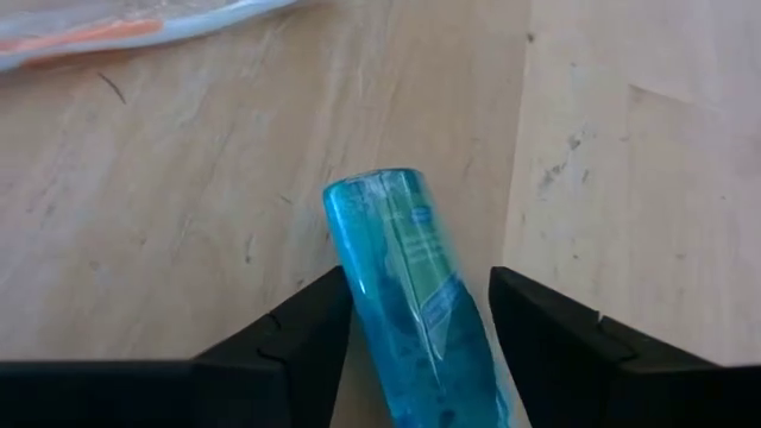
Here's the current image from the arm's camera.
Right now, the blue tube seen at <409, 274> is 28 millimetres from the gripper tips.
